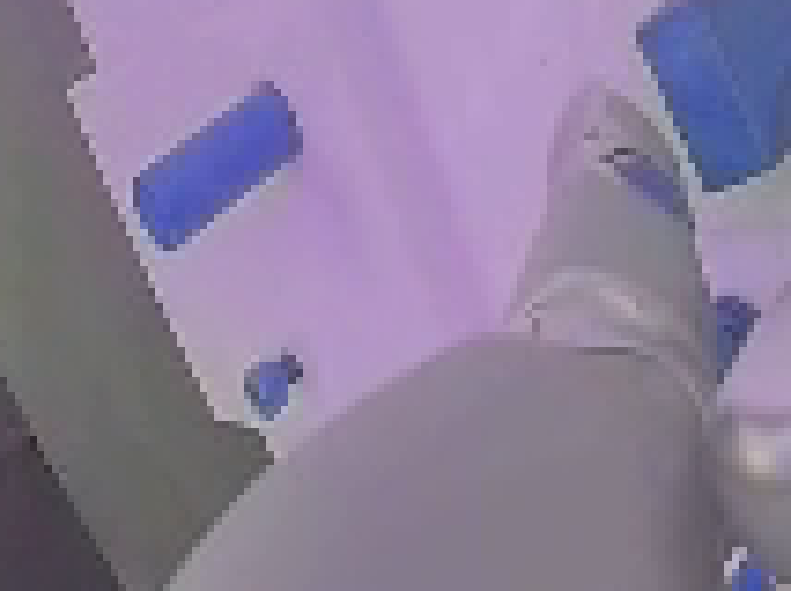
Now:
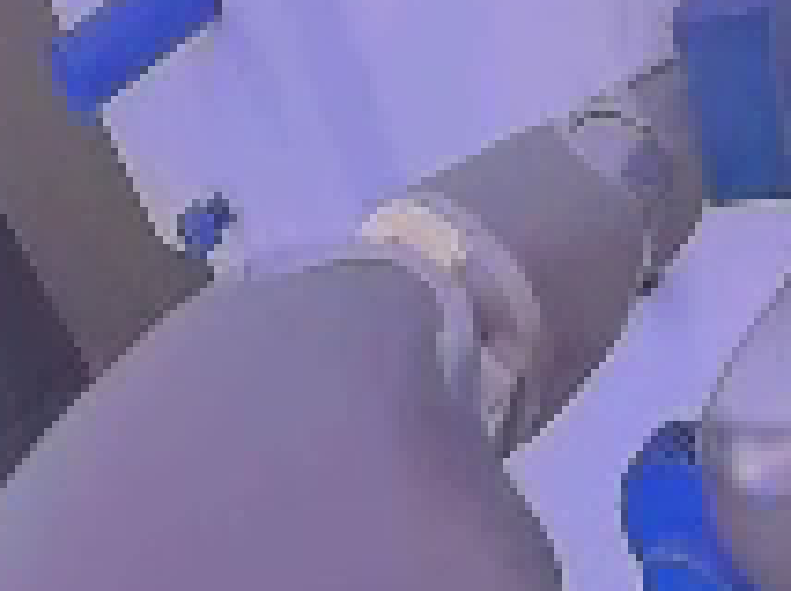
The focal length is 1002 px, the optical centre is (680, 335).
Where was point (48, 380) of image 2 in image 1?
out of view
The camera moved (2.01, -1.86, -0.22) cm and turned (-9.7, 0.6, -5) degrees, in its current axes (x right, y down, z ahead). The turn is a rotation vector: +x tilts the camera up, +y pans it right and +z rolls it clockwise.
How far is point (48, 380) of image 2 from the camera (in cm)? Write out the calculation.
In image 1: out of view, so can't triangulate
Depth by eye ≈ 115.8 cm
